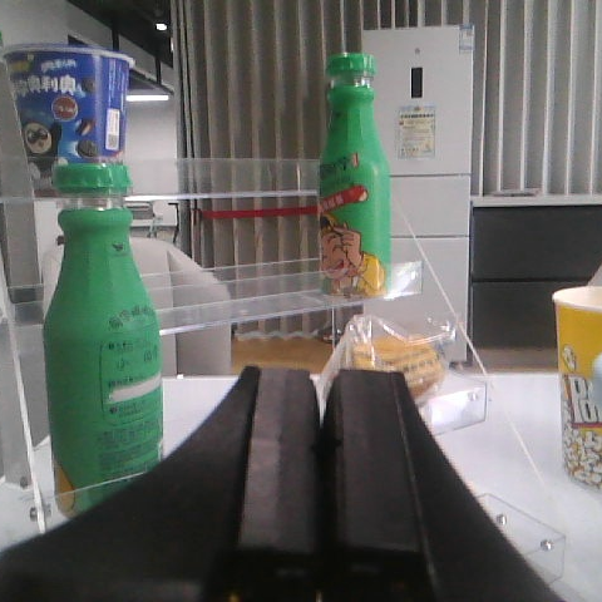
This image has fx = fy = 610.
**Give your best guess for how wide the bottle at pixel column 355, row 172 is. (Unit: meters)**
roughly 0.059 meters

**Guess the length of the bottle at pixel column 355, row 172. (Unit: meters)**
roughly 0.202 meters

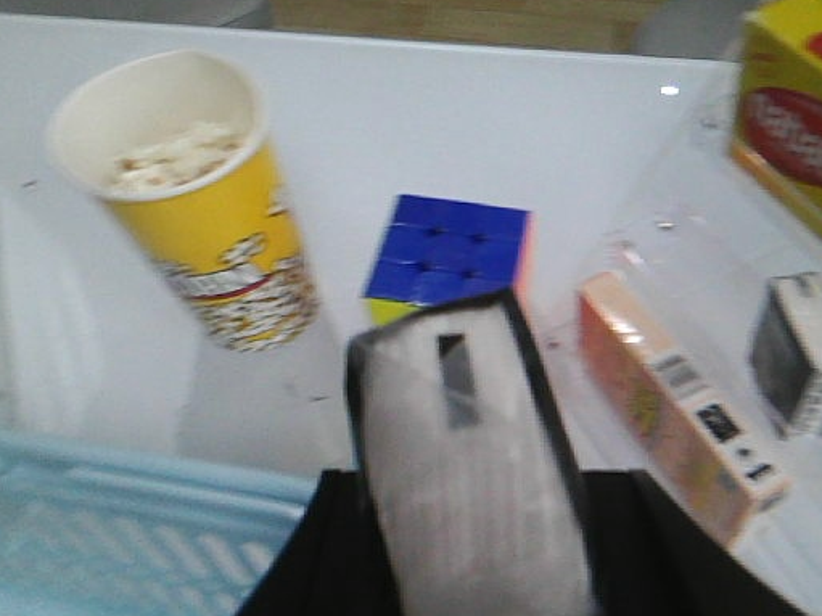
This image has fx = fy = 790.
**Give your best guess for how wide the yellow popcorn cup is. (Unit: meters)**
roughly 0.094 meters

**Guess the length of the yellow popcorn cup. (Unit: meters)**
roughly 0.201 meters

